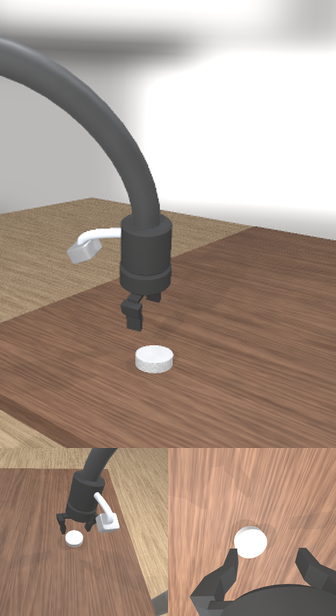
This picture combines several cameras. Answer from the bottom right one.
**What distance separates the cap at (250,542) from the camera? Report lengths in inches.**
7.2

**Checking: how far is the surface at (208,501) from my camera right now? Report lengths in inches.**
6.2

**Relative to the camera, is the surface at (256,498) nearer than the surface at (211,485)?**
No.

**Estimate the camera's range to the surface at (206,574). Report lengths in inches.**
8.2

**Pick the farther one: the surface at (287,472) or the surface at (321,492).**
surface at (321,492)

